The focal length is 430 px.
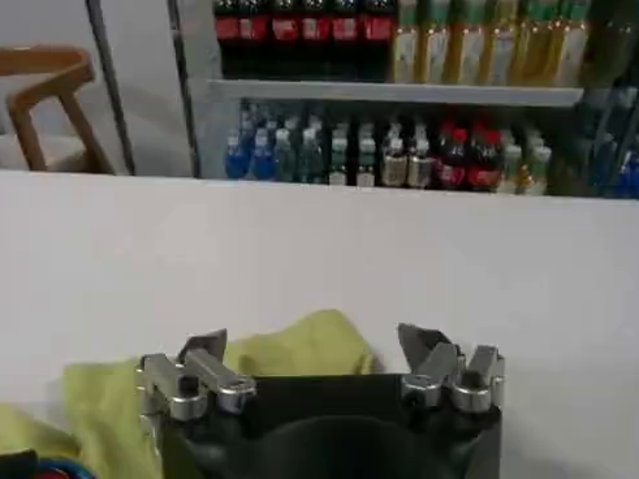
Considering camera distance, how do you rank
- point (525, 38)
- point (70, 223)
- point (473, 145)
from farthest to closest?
point (473, 145) → point (525, 38) → point (70, 223)

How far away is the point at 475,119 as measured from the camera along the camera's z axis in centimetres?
118.7

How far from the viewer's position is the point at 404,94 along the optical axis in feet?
3.39

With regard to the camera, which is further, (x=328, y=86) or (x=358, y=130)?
(x=358, y=130)

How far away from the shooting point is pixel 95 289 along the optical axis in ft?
0.92

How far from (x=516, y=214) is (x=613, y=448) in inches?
8.23

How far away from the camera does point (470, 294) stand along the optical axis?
0.903ft

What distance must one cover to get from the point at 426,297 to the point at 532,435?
10.0 centimetres

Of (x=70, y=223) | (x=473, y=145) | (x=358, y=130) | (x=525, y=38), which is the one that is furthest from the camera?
(x=358, y=130)

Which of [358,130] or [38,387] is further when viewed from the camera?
[358,130]

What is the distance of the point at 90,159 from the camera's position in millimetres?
1419

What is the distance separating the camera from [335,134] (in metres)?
1.20

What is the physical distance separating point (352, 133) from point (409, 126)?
0.537 feet

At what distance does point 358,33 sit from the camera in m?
1.02

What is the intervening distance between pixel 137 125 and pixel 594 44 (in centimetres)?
165.0

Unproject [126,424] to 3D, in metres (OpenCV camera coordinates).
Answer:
(-0.090, 0.086, 0.195)

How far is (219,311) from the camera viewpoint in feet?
0.86

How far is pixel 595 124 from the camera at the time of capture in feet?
3.16

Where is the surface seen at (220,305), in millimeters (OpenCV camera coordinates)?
(-62, 41, 267)

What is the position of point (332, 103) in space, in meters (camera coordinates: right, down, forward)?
(0.038, -0.407, 1.302)

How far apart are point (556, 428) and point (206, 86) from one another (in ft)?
3.56

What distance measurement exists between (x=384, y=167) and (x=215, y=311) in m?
0.95

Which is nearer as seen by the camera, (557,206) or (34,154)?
(557,206)
